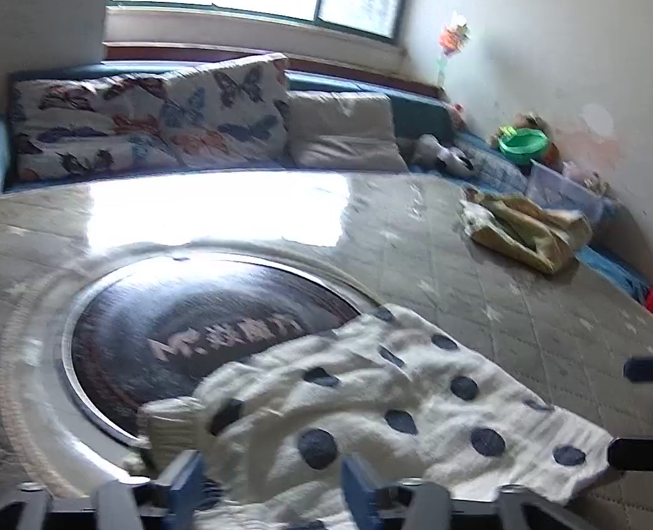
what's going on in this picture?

a white spotted cloth lies on a table with a dark inset in front of a gripper, with a cushioned sofa under a window behind it.

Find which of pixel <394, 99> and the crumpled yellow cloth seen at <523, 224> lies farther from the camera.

pixel <394, 99>

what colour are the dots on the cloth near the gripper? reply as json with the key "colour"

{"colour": "dark blue"}

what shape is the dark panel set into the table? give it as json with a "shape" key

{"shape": "round"}

